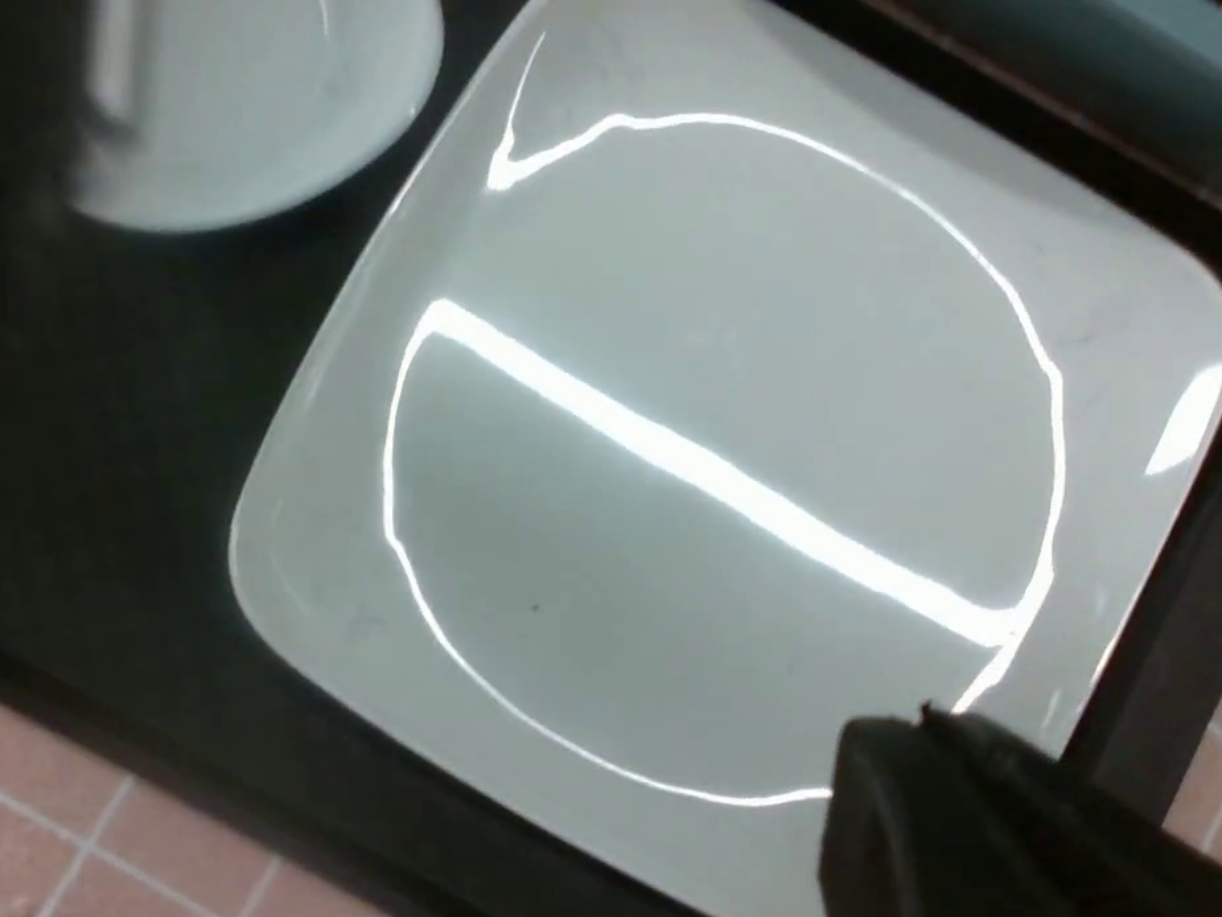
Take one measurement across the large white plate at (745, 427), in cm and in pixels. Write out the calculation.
Physical span ≈ 25.3 cm
Edge pixels: (366, 251), (1100, 667)
Span in pixels = √((1100 − 366)² + (667 − 251)²) = 844 px
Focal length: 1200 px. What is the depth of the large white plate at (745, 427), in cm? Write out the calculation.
Depth = focal length × physical span ÷ span in pixels = 1200 × 25.3 ÷ 844 = 36.0 cm
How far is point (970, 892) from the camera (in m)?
0.08
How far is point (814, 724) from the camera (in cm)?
35.7
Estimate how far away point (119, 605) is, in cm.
34.3
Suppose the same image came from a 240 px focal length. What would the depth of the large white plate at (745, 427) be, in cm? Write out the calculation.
Depth = focal length × physical span ÷ span in pixels = 240 × 25.3 ÷ 844 = 7.2 cm
